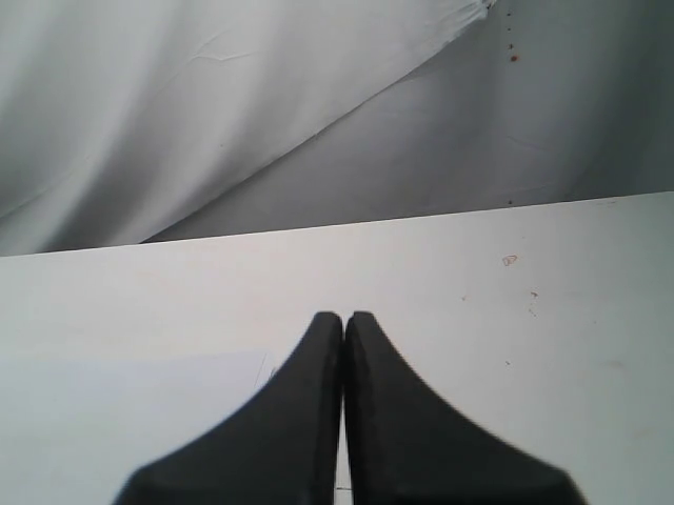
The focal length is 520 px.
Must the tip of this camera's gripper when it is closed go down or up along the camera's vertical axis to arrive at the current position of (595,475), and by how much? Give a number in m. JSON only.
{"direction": "down", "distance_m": 0.114}

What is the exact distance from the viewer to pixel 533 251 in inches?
22.13

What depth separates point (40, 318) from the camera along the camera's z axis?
63.1cm

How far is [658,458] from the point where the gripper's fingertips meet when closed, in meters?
0.295

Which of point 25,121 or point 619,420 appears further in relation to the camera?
point 25,121

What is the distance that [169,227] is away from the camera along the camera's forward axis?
1.102 meters

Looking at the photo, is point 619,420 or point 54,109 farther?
point 54,109

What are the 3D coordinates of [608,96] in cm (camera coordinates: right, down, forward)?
(44.1, -21.9, 85.2)

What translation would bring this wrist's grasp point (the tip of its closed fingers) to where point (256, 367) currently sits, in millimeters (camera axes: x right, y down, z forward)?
(-74, 90, 349)

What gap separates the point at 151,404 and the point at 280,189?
0.629 m

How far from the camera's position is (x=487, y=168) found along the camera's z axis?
0.948m

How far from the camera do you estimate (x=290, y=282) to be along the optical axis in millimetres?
604

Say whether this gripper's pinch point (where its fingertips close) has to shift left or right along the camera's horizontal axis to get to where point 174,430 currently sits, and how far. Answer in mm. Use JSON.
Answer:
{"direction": "left", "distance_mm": 129}

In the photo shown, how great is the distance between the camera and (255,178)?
102.4 cm

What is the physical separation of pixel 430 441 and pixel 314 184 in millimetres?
960

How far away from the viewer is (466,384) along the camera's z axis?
40.3 cm

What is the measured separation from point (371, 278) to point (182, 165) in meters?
0.584

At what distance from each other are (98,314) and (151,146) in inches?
18.74

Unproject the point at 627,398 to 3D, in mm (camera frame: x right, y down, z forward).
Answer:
(201, 116, 362)

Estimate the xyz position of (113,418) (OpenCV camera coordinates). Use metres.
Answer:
(-0.187, 0.157, 0.439)

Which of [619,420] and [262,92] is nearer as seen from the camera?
[619,420]

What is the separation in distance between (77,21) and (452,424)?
1019 mm

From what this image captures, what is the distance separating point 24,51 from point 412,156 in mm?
716

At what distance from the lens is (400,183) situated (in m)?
0.990

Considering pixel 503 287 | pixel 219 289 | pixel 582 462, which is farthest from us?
pixel 219 289

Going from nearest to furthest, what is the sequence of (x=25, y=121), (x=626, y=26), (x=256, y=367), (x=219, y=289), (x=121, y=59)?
(x=256, y=367)
(x=219, y=289)
(x=626, y=26)
(x=121, y=59)
(x=25, y=121)

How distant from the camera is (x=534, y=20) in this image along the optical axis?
2.698ft
